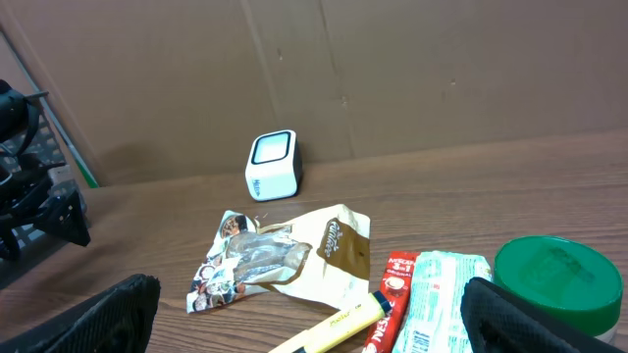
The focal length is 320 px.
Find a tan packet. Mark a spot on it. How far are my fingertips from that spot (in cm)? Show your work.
Where the fingertips would meet: at (310, 291), depth ≈ 9.5 cm
Tan packet: at (299, 258), depth ≈ 35.0 cm
Ahead = object depth − fingertip depth = 35.0 − 9.5 = 25.5 cm
Right of the fingertips ≈ -1.2 cm
Down from the fingertips ≈ 5.7 cm
Straight-line distance = √(ahead² + right² + down²) = √(25.5² + (-1.2)² + 5.7²) = 26.2 cm
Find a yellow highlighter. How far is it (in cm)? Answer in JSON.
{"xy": [319, 338], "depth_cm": 27.1}
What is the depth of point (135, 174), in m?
0.923
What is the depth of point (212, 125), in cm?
73.9
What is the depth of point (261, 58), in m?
0.618
